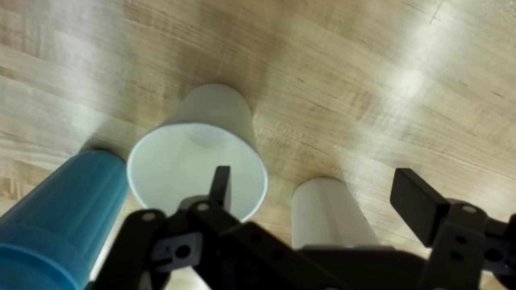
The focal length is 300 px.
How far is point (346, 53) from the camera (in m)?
0.220
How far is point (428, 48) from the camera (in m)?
0.218
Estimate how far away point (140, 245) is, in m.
0.091
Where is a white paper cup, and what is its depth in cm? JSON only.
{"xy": [203, 139], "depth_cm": 25.4}
